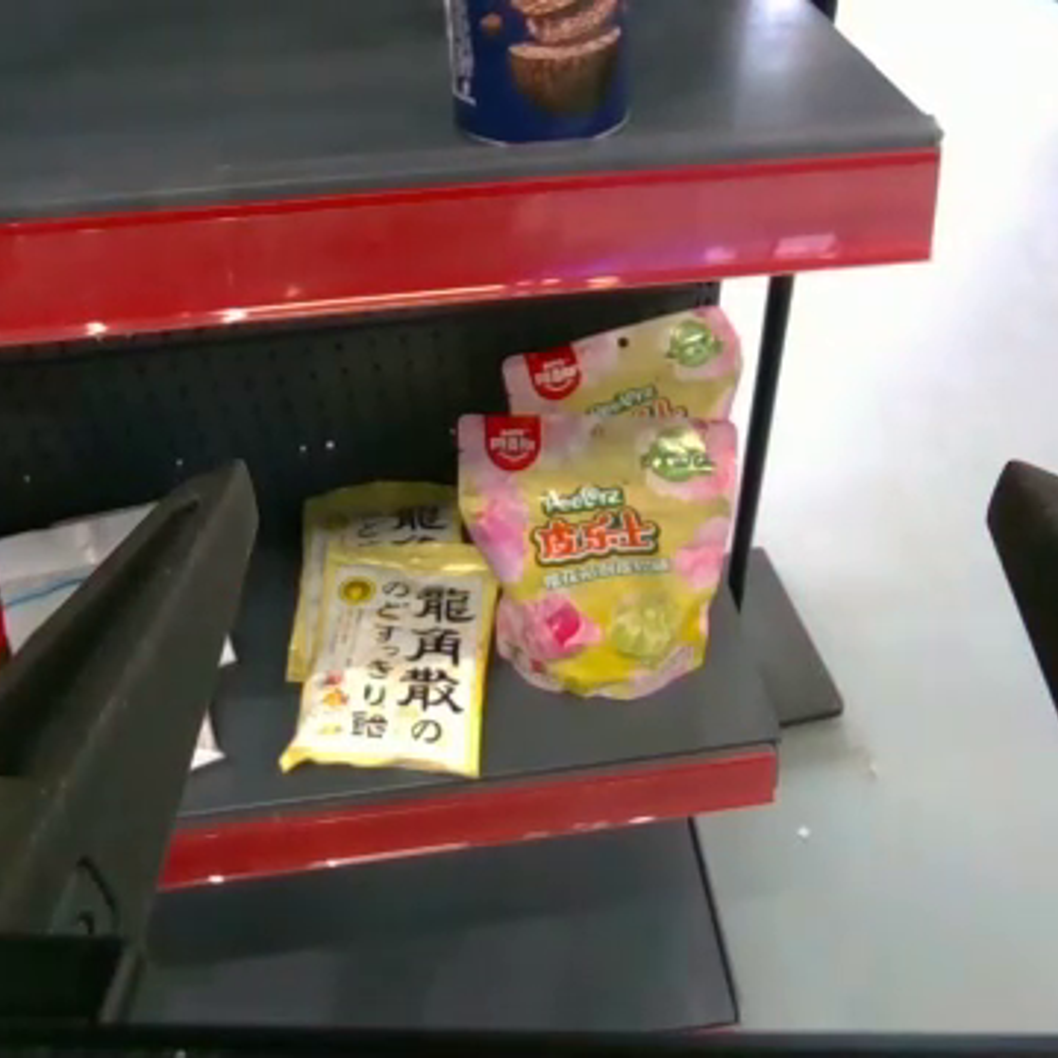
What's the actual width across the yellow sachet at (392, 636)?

4.6 in

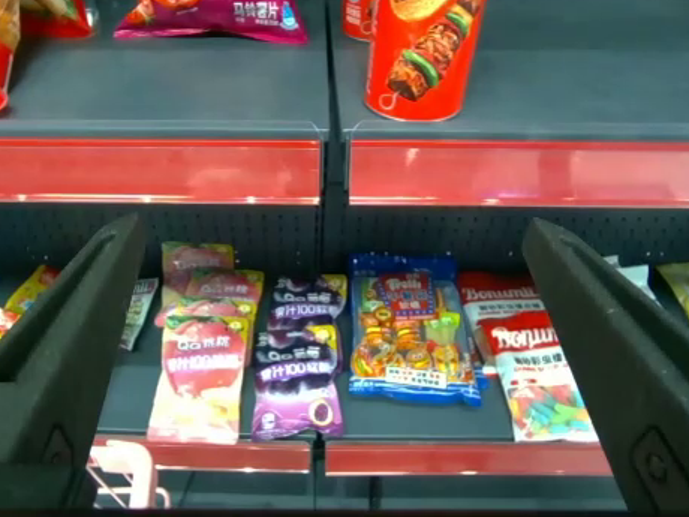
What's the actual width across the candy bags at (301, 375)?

4.7 in

